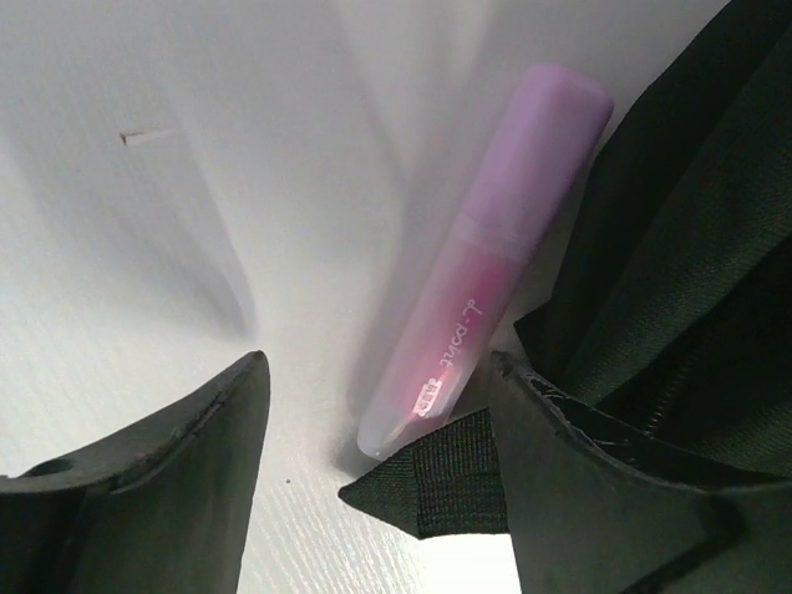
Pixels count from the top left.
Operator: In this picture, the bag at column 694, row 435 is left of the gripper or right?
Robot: right
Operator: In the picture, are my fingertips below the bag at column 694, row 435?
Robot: no
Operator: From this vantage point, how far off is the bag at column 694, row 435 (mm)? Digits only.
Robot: 133
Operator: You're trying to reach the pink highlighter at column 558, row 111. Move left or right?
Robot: right
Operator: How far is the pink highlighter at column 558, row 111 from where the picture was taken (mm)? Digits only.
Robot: 125
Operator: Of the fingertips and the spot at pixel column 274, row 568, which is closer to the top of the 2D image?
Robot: the fingertips
